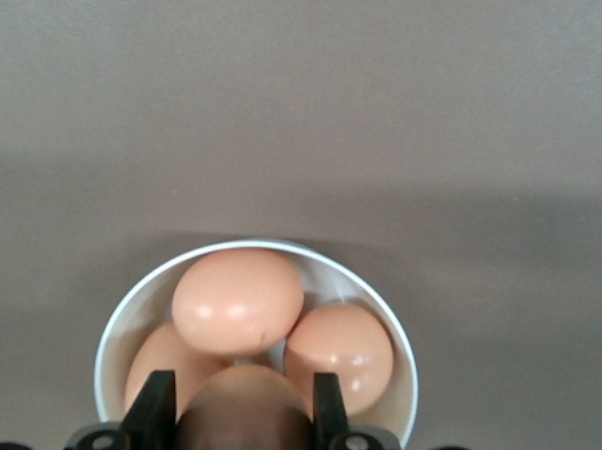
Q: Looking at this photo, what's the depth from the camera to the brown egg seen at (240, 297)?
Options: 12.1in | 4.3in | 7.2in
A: 7.2in
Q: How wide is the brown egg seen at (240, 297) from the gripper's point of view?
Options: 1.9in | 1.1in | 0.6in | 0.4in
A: 1.9in
